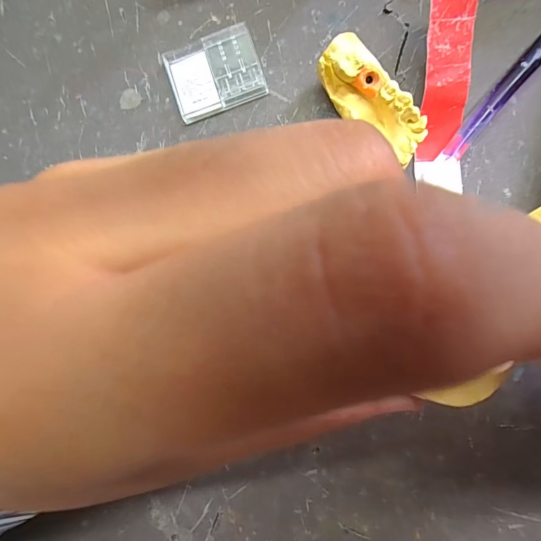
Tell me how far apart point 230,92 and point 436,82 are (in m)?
0.093

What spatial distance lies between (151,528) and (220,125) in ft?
0.678

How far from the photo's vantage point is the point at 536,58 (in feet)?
0.502

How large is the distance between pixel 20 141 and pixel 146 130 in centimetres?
6.8

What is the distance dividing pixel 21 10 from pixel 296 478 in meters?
0.277

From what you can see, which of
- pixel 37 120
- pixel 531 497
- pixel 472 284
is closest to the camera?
pixel 472 284

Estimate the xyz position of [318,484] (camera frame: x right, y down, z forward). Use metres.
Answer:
(0.023, 0.105, 0.175)

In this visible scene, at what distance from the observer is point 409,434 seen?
171 millimetres

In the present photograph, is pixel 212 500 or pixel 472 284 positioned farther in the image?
pixel 212 500

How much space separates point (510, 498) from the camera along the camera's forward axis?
0.548 feet

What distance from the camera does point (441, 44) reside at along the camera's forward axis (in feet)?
0.497

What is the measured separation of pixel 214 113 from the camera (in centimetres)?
17.8

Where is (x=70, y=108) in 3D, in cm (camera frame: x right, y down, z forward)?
(-10.3, -8.4, 18.5)

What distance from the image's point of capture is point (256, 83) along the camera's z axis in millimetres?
173

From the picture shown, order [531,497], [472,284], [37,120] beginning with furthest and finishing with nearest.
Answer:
[37,120], [531,497], [472,284]

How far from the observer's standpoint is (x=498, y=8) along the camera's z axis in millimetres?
166

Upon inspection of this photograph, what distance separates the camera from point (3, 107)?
0.188 m

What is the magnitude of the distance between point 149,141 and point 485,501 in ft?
0.781

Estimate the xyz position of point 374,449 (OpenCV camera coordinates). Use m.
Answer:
(0.050, 0.086, 0.173)

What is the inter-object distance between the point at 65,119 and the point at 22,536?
22.3cm

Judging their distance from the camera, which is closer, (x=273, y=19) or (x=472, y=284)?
(x=472, y=284)

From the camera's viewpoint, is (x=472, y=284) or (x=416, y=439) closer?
(x=472, y=284)

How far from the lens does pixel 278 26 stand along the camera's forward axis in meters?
0.175
